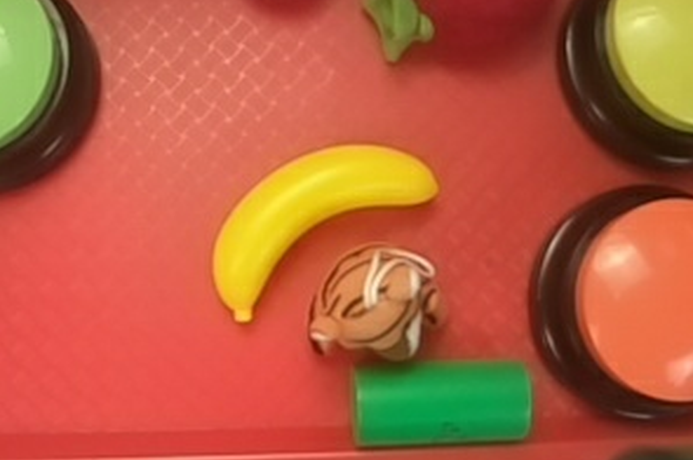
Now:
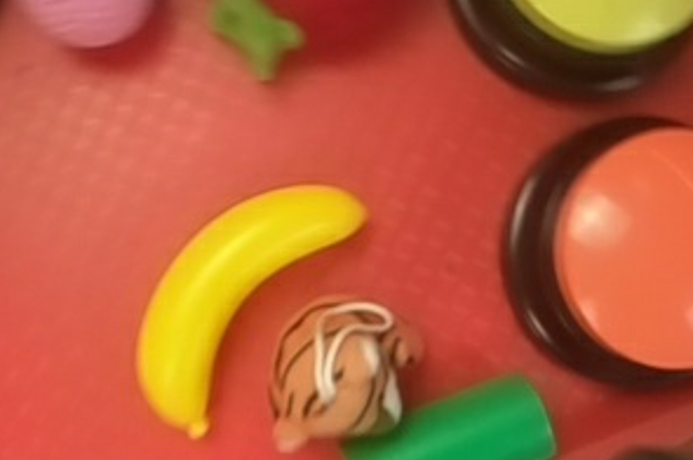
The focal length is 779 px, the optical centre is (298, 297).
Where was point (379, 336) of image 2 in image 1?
[422, 278]
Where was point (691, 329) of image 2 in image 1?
[667, 377]
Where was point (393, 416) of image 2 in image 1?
[410, 348]
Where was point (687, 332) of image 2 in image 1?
[663, 378]
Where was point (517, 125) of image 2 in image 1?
[580, 167]
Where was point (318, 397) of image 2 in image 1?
[361, 302]
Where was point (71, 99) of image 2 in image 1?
[230, 23]
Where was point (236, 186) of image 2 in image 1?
[338, 136]
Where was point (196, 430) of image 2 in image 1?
[240, 316]
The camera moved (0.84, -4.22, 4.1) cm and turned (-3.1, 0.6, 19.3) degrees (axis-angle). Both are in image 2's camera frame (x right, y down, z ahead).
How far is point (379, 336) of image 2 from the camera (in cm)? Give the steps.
In image 1: (422, 278)
Lens distortion: small
Without the rotation = (422, 278) rotated by (3.1, -0.6, -19.3) degrees = (394, 198)
Shift in y = 198 - 336 = -138 px
Pixels from centre = 198 - 297 = -99 px
Depth = (focal length * move down - pixels from centre * move ahead) / shift = (779 * (-4.22) - (-99) * 4.1) / (-138) = (-3287.38 - (-405.9)) / (-138) = -2881.48 / (-138) = 20.9 cm
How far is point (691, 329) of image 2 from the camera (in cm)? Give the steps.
In image 1: (667, 377)
Lens distortion: too large to triangulate
Depth by eye ≈ 22.1 cm
